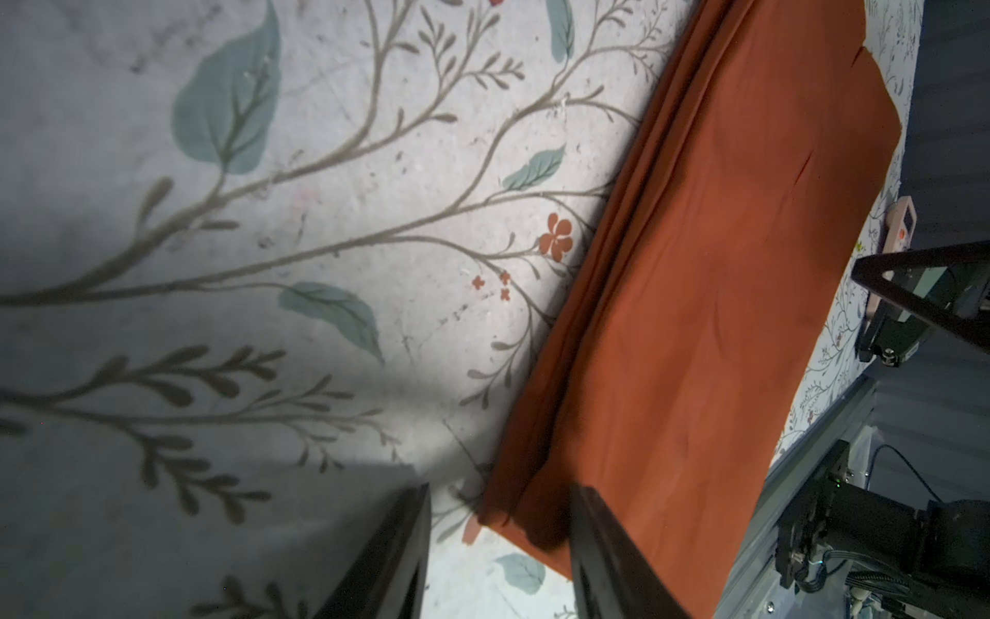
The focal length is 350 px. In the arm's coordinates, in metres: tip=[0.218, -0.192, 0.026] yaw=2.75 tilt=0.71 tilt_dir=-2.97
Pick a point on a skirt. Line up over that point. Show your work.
Skirt: at (514, 515)
Spot straight below the gripper: (466, 479)
Offset right in the image ≈ 0.013 m
Offset up in the image ≈ -0.012 m
Image right, in the arm's axes = (cos(yaw), sin(yaw)) = (cos(2.75), sin(2.75)) = (-0.924, 0.382)
Image up, in the arm's axes = (-sin(yaw), cos(yaw)) = (-0.382, -0.924)
Move = offset right * image right + offset up * image up = 0.013 * (-0.924, 0.382) + (-0.012) * (-0.382, -0.924) = (-0.007, 0.016) m
Goal = tip + move = (0.218, -0.192) + (-0.007, 0.016) = (0.211, -0.176) m
Length of the move = sqrt((-0.007)^2 + 0.016^2) = 0.017 m
Lined up before the move (within 0.02 m)? 0.017 < 0.02, so yes
